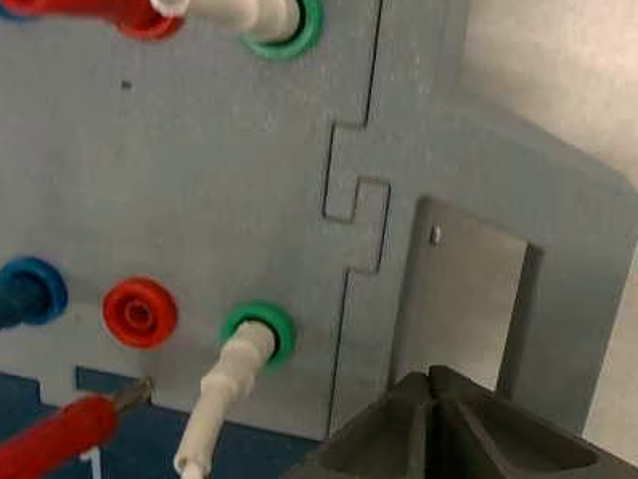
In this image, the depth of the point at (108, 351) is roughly 13.8 centimeters.
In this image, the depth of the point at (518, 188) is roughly 11.0 centimeters.
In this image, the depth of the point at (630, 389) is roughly 20.5 centimeters.
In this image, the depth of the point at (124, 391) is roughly 13.3 centimeters.
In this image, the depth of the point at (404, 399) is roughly 11.4 centimeters.
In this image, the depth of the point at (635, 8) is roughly 17.5 centimeters.
